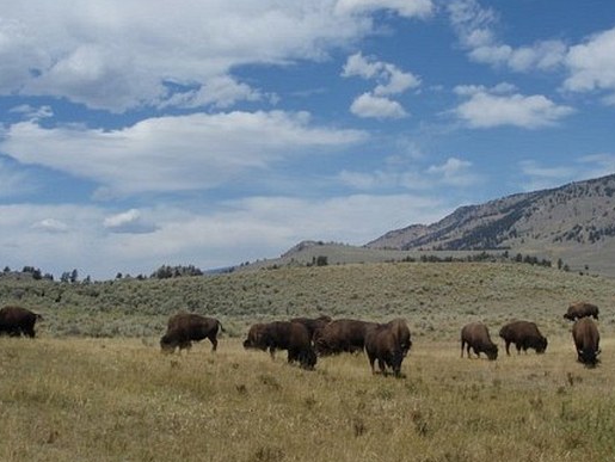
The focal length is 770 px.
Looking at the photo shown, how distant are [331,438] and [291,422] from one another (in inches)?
61.7

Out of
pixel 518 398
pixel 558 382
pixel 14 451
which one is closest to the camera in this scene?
pixel 14 451

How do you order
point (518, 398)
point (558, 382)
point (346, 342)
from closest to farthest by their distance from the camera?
point (518, 398) → point (558, 382) → point (346, 342)

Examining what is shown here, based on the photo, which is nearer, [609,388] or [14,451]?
[14,451]

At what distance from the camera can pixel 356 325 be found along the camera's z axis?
29743 mm

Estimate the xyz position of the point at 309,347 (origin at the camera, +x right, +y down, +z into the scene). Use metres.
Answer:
(0.08, 3.88, 25.63)

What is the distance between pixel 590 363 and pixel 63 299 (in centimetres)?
4661

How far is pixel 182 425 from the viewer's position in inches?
546

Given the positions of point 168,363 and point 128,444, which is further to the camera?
point 168,363

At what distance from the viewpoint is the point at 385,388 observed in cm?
1991

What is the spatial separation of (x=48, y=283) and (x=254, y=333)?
4413 centimetres

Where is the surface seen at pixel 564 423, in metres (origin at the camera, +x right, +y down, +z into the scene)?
(4.92, 3.69, 14.70)

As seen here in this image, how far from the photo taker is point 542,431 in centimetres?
1347

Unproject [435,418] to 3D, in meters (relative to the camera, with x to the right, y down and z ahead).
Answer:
(2.48, 3.63, 14.93)

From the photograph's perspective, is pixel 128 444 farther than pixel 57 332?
No

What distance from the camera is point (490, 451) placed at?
1160 centimetres

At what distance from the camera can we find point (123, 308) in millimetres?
63469

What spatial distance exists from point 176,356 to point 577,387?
479 inches

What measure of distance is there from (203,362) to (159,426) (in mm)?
8720

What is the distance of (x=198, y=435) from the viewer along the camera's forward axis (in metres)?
13.2

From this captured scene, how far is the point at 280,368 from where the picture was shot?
23.1 m

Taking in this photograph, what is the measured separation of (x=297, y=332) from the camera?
85.1ft

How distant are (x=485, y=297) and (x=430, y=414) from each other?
200 feet
